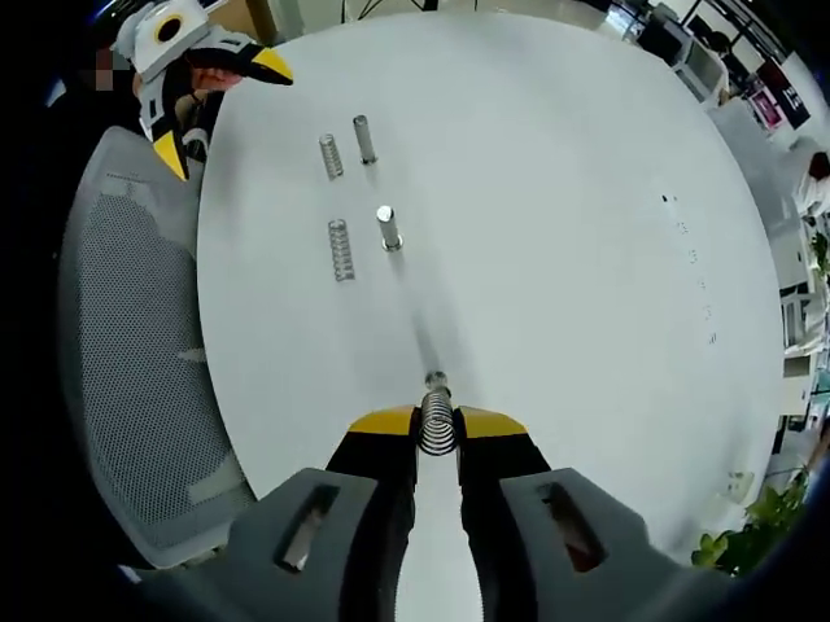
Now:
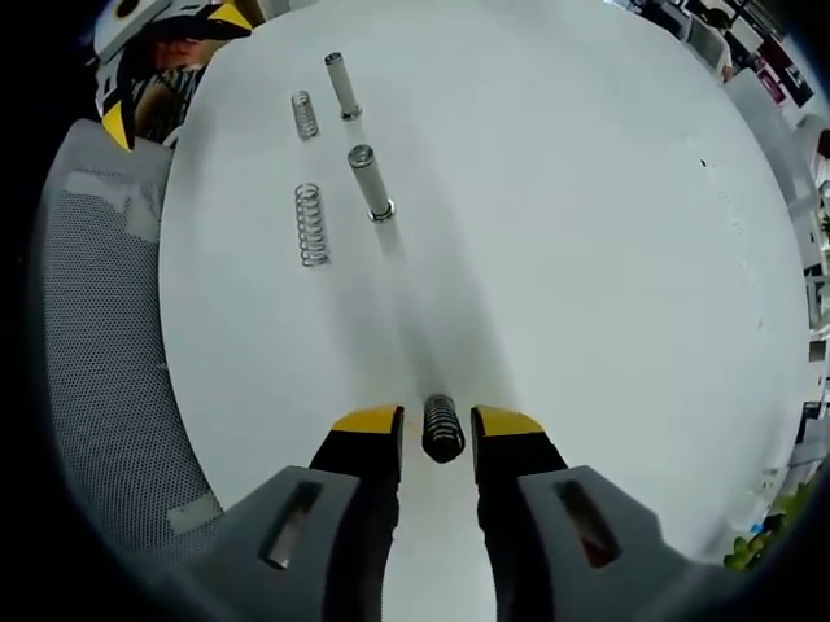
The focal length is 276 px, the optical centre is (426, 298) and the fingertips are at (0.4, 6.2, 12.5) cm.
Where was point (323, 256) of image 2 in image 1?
[350, 273]
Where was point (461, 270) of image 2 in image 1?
[451, 291]
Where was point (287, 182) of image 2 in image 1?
[318, 212]
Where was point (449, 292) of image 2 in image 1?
[446, 311]
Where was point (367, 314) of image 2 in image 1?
[382, 326]
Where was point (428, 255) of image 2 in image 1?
[427, 279]
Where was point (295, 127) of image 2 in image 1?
[323, 166]
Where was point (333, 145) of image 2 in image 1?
[356, 186]
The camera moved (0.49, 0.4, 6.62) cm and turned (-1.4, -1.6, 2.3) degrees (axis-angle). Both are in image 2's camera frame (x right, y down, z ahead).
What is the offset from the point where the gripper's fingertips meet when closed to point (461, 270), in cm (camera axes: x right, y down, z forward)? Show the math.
In image 1: (451, 291)
Lens distortion: small
Without the rotation = (451, 291) rotated by (1.4, 1.6, -2.3) degrees = (458, 283)
Parallax in y = 283 − 270 = 13 px
Pixels from centre = 283 − 298 = -15 px
Depth = (focal length × move down − pixels from centre × move ahead) ÷ parallax = (276 × 0.4 − (-15) × 6.62) ÷ 13 = (110.4 − (-99.3)) ÷ 13 = 209.7 ÷ 13 = 16.1 cm
Right of the camera = (x − centre x) × depth ÷ focal length = (461 − 426) × 16.1 ÷ 276 = 2.0 cm
Down from the camera = (y − centre y) × depth ÷ focal length = (270 − 298) × 16.1 ÷ 276 = -1.6 cm
From the fingertips = (right, down, depth) − fingertips = (2.0, -1.6, 16.1) − (0.4, 6.2, 12.5) = (1.6, -7.8, 3.6) cm
If I closed now, would that point be between the fingertips? no
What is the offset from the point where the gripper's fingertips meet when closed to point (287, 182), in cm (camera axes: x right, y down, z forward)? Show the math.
In image 1: (318, 212)
Lens distortion: too large to triangulate
Estimated depth ≈ 17.0 cm
Right of the camera ≈ -10.1 cm
Down from the camera ≈ -8.4 cm
From the fingertips = (right, down, depth) − fingertips = (-10.1, -8.4, 17.0) − (0.4, 6.2, 12.5) = (-10.5, -14.6, 4.5) cm
If I closed now, would that point be between the fingertips? no
